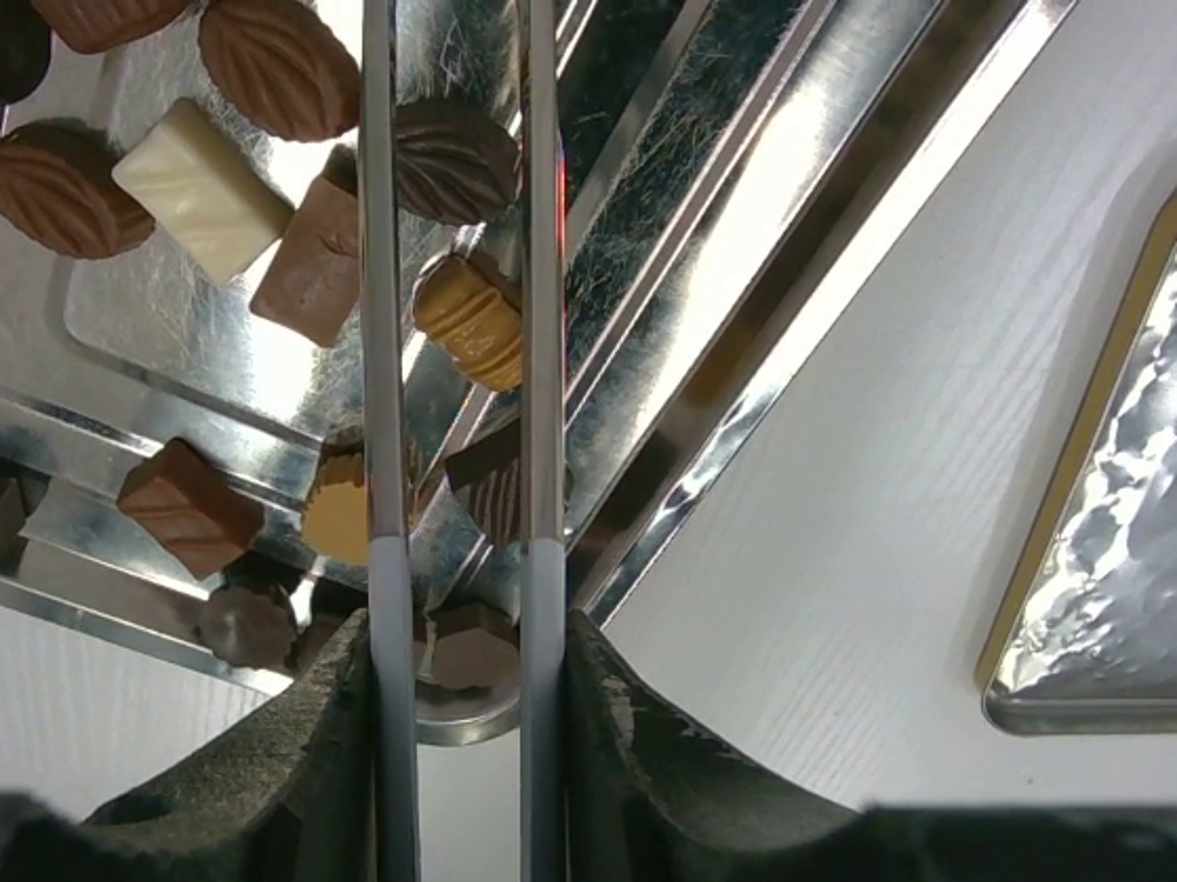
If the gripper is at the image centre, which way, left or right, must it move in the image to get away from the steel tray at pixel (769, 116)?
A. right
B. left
B
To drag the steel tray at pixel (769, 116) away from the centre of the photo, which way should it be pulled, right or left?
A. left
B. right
B
